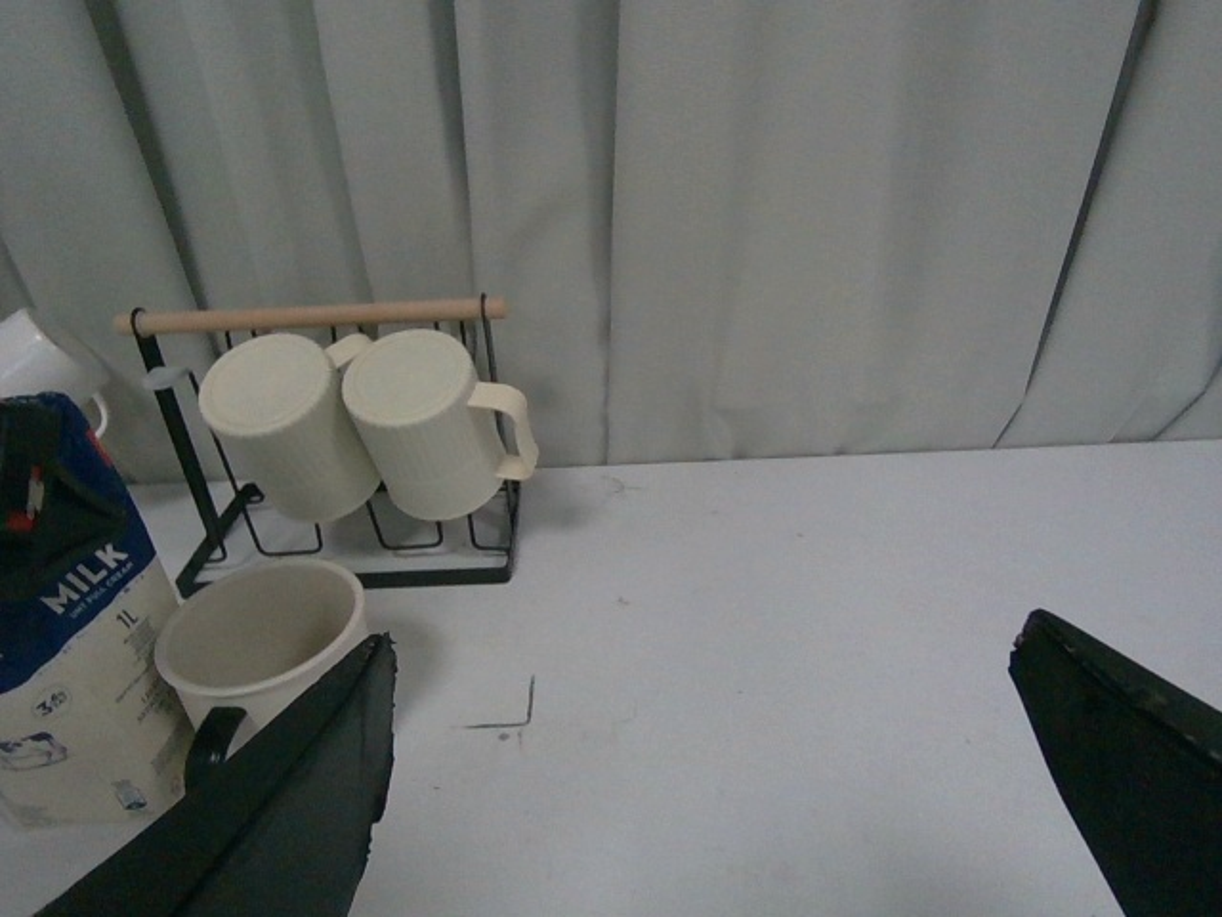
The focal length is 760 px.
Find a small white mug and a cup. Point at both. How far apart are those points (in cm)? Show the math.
Small white mug: pixel (264, 631), depth ≈ 40.8 cm
Cup: pixel (422, 409), depth ≈ 41.3 cm
Offset across the image ≈ 14.7 cm
Depth offset = 41.3 − 40.8 = 0.5 cm
Distance = √(offset across the image² + depth offset²) = √(14.7² + 0.5²) = 14.7 cm
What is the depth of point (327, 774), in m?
0.084
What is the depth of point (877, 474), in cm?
61.6
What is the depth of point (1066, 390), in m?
0.594
